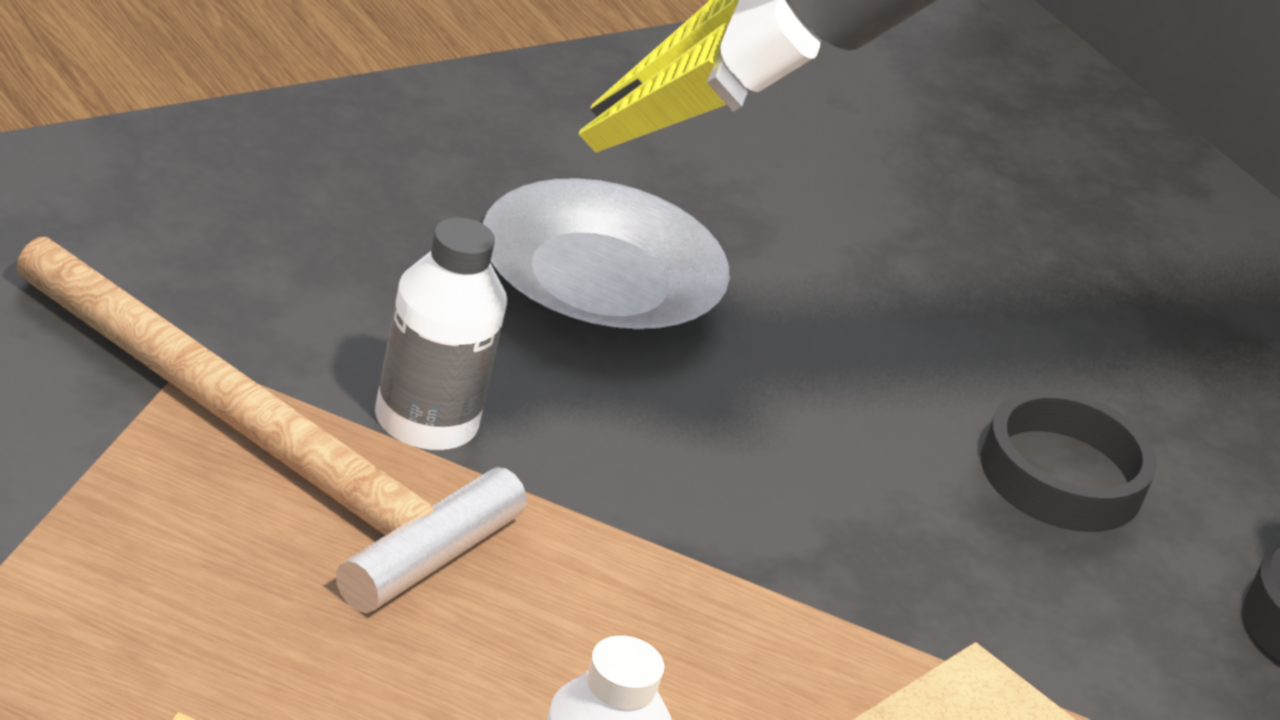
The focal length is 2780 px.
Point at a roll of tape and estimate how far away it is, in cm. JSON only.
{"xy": [1056, 493], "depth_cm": 146.2}
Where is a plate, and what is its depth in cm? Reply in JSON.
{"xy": [606, 253], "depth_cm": 158.1}
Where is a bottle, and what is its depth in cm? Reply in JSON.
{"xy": [443, 340], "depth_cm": 137.4}
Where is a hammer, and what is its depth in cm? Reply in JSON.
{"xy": [289, 437], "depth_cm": 136.5}
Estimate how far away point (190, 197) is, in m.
1.546
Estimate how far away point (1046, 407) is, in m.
1.528
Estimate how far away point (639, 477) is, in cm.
143.3
